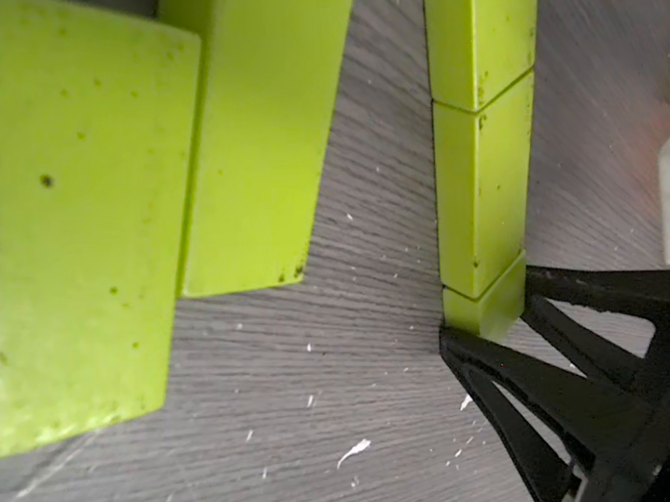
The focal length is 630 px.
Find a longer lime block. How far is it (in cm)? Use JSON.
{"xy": [64, 85], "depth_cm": 8.1}
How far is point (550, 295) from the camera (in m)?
0.222
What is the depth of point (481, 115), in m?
0.160
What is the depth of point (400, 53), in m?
0.147
